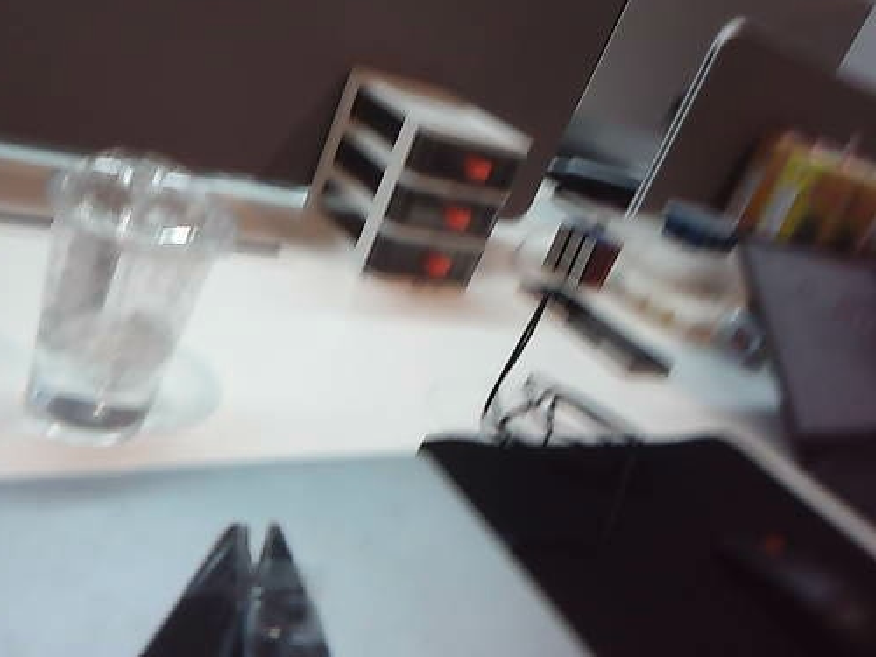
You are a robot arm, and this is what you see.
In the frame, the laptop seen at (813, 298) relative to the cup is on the right.
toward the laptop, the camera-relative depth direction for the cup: farther
